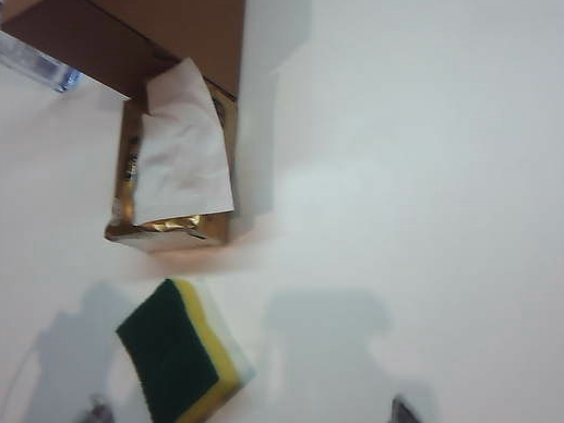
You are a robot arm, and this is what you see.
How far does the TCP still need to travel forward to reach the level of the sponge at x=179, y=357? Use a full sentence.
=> For the fingertips to be even with the sponge at x=179, y=357, the arm must advance 0.209 m.
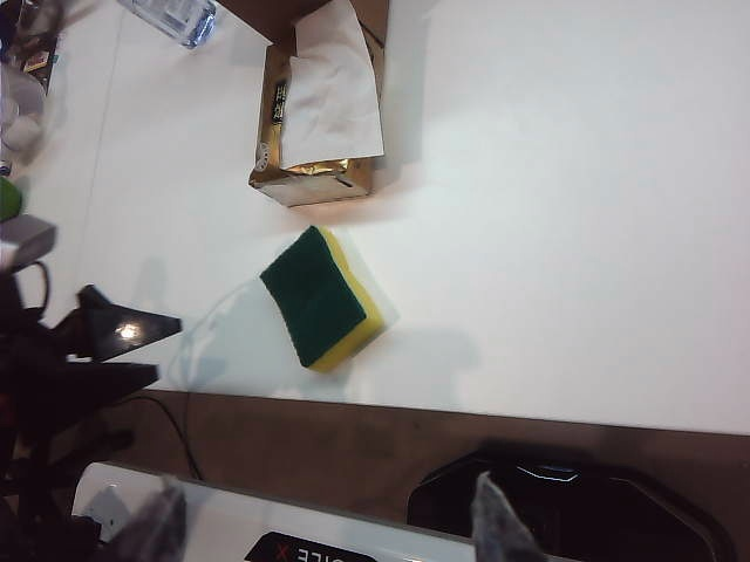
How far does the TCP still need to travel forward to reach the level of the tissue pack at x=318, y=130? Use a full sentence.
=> For the fingertips to be even with the tissue pack at x=318, y=130, the arm must advance 0.366 m.
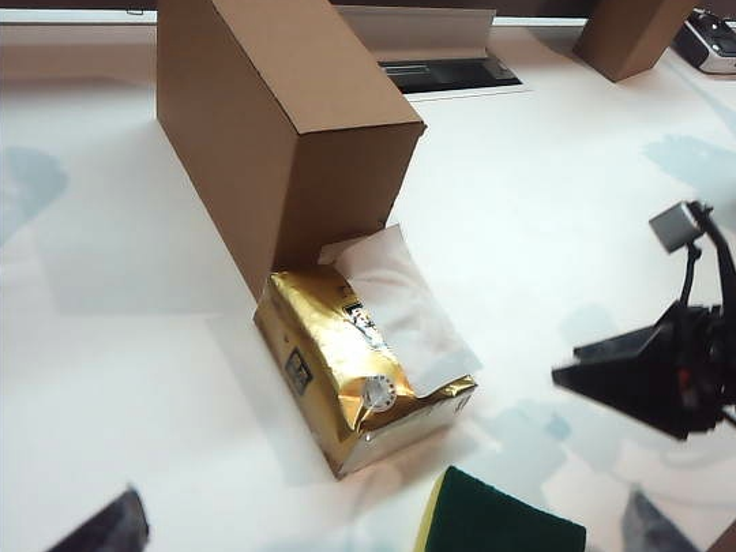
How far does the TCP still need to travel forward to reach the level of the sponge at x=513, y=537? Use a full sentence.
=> For the fingertips to be even with the sponge at x=513, y=537, the arm must advance 0.195 m.
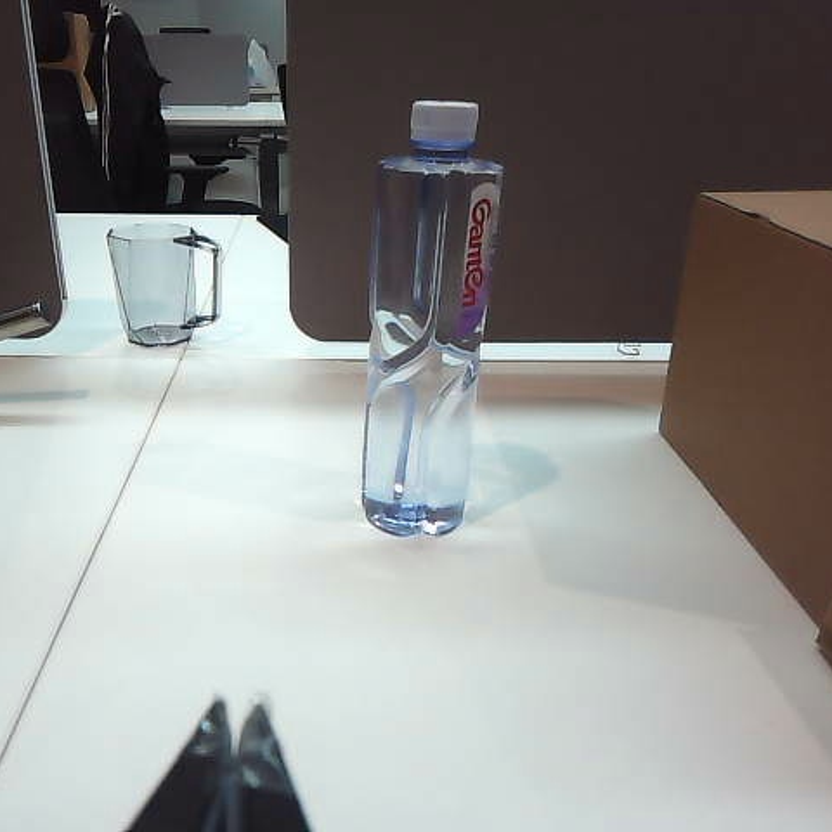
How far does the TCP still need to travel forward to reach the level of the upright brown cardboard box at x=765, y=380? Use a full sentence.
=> For the fingertips to be even with the upright brown cardboard box at x=765, y=380, the arm must advance 0.326 m.
